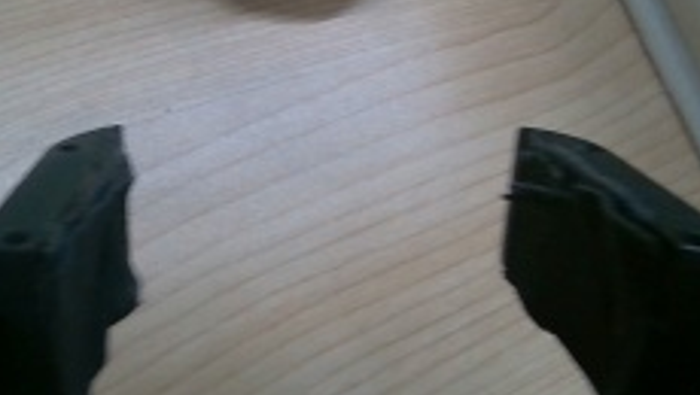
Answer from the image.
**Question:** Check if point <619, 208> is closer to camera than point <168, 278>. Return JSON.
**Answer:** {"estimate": true}

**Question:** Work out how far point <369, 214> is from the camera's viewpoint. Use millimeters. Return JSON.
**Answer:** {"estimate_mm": 167}

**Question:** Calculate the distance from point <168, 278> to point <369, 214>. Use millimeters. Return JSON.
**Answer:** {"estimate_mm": 52}

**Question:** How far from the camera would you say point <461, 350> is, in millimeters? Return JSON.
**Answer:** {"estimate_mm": 167}

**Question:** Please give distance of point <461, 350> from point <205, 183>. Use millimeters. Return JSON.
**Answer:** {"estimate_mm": 74}

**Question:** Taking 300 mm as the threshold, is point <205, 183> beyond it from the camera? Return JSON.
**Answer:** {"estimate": false}

